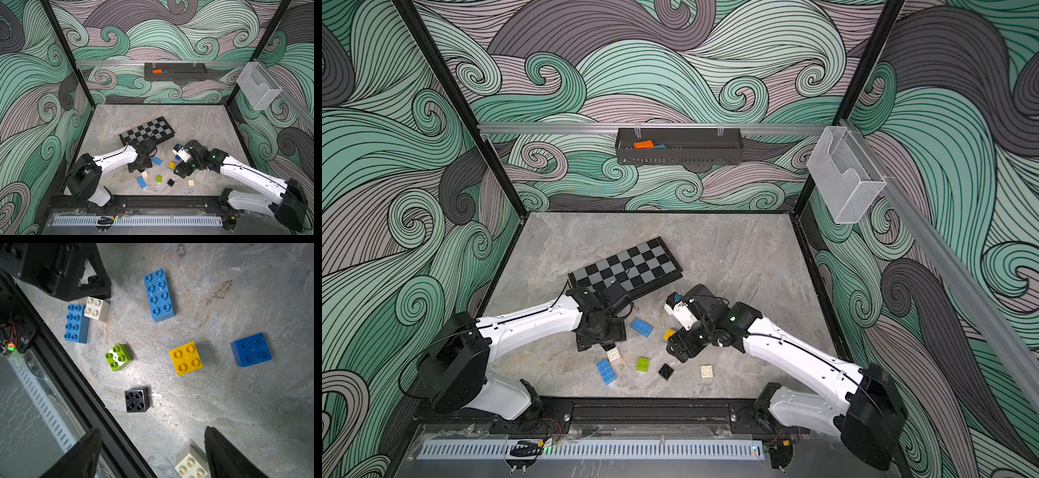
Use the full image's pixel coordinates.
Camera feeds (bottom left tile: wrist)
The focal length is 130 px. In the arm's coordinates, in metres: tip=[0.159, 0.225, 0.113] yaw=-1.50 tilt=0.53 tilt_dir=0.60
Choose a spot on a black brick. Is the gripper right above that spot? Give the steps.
Black brick: at (136, 399)
Going straight down, the gripper lands at: (171, 394)
Offset right in the image ≈ -0.051 m
Offset up in the image ≈ -0.008 m
Image right, in the arm's axes = (cos(yaw), sin(yaw)) = (cos(-1.50), sin(-1.50)) = (0.071, -0.997)
Image up, in the arm's axes = (-sin(yaw), cos(yaw)) = (0.997, 0.071)
Move = offset right × image right + offset up × image up = -0.051 × (0.071, -0.997) + (-0.008) × (0.997, 0.071) = (-0.012, 0.050) m
New position = tip + move = (0.159, 0.225) + (-0.012, 0.050) = (0.147, 0.275) m
Distance to move = √((-0.012)² + 0.050²) = 0.051 m
Lined up (within 0.02 m)? 0.051 ≥ 0.02, so no
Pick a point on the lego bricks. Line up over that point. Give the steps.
Lego bricks: at (185, 358)
Going straight down, the gripper lands at: (171, 394)
Offset right in the image ≈ 0.022 m
Offset up in the image ≈ 0.051 m
Image right, in the arm's axes = (cos(yaw), sin(yaw)) = (cos(-1.50), sin(-1.50)) = (0.071, -0.997)
Image up, in the arm's axes = (-sin(yaw), cos(yaw)) = (0.997, 0.071)
Move = offset right × image right + offset up × image up = 0.022 × (0.071, -0.997) + 0.051 × (0.997, 0.071) = (0.052, -0.018) m
New position = tip + move = (0.159, 0.225) + (0.052, -0.018) = (0.211, 0.207) m
Distance to move = √(0.052² + (-0.018)²) = 0.055 m
Lined up already (within 0.02 m)? 0.055 ≥ 0.02, so no
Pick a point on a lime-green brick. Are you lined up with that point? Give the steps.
Lime-green brick: at (118, 356)
Going straight down, the gripper lands at: (171, 394)
Offset right in the image ≈ -0.079 m
Offset up in the image ≈ 0.052 m
Image right, in the arm's axes = (cos(yaw), sin(yaw)) = (cos(-1.50), sin(-1.50)) = (0.071, -0.997)
Image up, in the arm's axes = (-sin(yaw), cos(yaw)) = (0.997, 0.071)
Move = offset right × image right + offset up × image up = -0.079 × (0.071, -0.997) + 0.052 × (0.997, 0.071) = (0.046, 0.082) m
New position = tip + move = (0.159, 0.225) + (0.046, 0.082) = (0.205, 0.307) m
Distance to move = √(0.046² + 0.082²) = 0.094 m
Lined up (within 0.02 m)? 0.094 ≥ 0.02, so no
